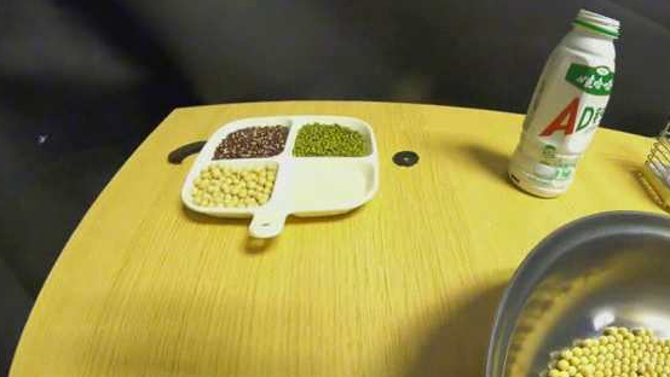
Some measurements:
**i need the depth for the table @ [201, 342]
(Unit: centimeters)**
19.2cm

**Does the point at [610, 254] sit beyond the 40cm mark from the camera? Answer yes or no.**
no

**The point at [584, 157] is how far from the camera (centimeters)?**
40.9cm

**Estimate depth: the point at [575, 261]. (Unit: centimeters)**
15.9cm

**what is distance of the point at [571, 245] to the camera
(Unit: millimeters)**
156mm

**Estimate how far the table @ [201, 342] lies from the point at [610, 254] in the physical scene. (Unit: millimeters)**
232mm

